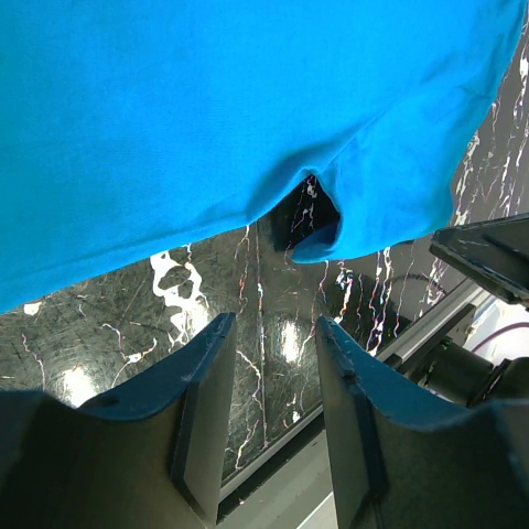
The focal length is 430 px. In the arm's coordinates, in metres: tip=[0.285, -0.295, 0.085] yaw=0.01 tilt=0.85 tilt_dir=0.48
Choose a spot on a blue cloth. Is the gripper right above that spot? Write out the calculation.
Blue cloth: pixel (105, 135)
Going straight down, the gripper lands at: (162, 253)
Offset right in the picture ≈ -0.017 m
Offset up in the picture ≈ 0.056 m
Picture right, in the arm's axes = (cos(yaw), sin(yaw)) = (cos(0.01), sin(0.01)) = (1.000, 0.010)
Picture up, in the arm's axes = (-sin(yaw), cos(yaw)) = (-0.010, 1.000)
Move = offset right × picture right + offset up × picture up = -0.017 × (1.000, 0.010) + 0.056 × (-0.010, 1.000) = (-0.018, 0.056) m
New position = tip + move = (0.285, -0.295) + (-0.018, 0.056) = (0.267, -0.239) m
Distance to move = √((-0.018)² + 0.056²) = 0.059 m
Lined up (within 0.02 m)? 0.059 ≥ 0.02, so no
